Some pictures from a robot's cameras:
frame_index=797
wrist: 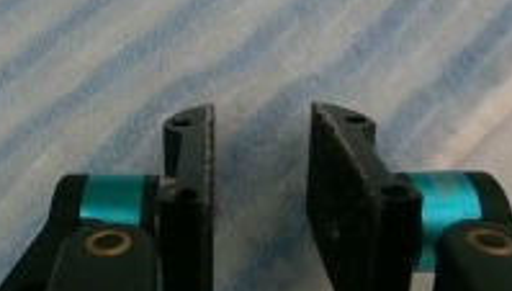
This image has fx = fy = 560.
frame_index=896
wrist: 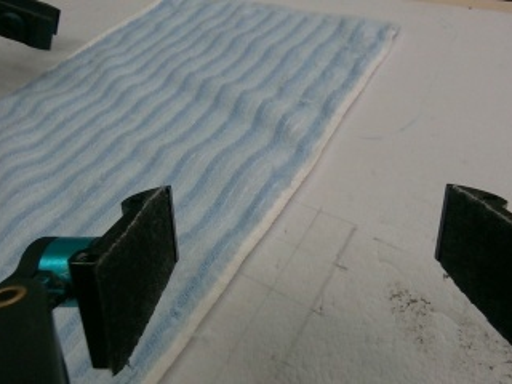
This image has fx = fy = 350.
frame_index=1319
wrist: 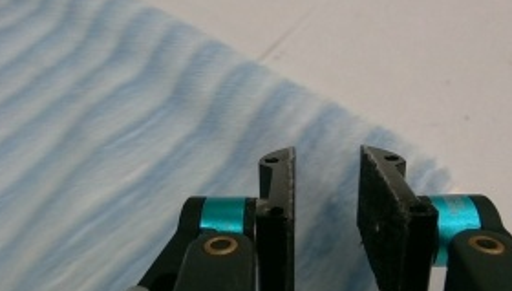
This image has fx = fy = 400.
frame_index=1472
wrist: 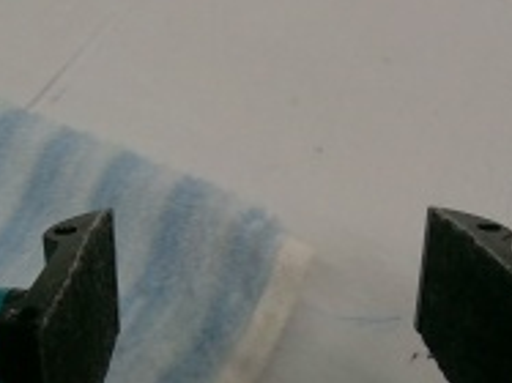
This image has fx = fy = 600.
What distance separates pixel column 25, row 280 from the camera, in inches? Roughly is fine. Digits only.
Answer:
6
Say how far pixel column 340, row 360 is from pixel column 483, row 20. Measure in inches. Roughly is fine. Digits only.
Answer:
5
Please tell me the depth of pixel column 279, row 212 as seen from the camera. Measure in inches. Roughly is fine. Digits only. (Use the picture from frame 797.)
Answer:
4
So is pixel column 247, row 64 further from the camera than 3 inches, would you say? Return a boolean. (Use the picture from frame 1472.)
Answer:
true
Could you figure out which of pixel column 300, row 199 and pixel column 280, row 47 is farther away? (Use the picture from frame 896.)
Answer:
pixel column 280, row 47
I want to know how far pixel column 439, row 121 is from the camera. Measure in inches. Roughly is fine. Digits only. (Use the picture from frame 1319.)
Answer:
6
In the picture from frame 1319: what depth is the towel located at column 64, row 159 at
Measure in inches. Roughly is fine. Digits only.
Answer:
6
